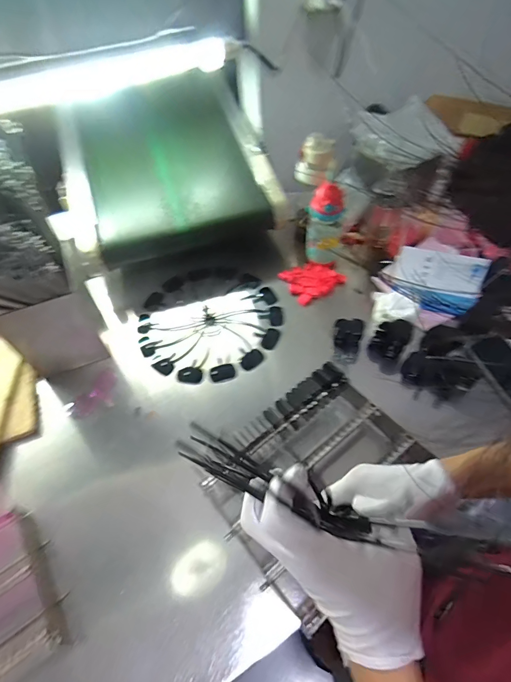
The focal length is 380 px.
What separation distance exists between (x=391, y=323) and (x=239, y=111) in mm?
703

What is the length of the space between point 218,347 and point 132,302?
26.0 centimetres

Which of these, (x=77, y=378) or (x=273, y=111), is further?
(x=273, y=111)

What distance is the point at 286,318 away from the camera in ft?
2.799

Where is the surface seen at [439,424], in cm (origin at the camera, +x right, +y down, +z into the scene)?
(38.4, 17.5, 78.5)

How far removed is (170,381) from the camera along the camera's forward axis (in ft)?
2.474

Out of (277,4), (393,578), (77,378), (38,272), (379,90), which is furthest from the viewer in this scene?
(379,90)

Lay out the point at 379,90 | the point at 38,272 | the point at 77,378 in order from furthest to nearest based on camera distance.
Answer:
the point at 379,90 > the point at 77,378 > the point at 38,272

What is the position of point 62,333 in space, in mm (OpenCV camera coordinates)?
(-380, -16, 740)

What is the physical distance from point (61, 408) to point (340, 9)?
978 mm

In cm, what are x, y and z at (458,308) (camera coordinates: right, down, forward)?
(44.8, -7.2, 83.2)

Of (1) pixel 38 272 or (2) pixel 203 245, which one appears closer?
(1) pixel 38 272

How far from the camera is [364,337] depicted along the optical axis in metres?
0.774

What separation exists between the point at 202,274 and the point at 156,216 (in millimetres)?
172

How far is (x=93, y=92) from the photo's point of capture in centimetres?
106.1

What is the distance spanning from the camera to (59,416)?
75.4cm

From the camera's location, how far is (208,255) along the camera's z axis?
927 millimetres

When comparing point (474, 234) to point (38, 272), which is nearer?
point (38, 272)

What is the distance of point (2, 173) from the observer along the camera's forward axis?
53.1cm

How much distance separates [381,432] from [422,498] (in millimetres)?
291

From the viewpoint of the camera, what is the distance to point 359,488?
1.314ft

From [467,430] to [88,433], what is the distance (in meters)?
0.773

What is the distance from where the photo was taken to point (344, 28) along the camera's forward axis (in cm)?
78.3
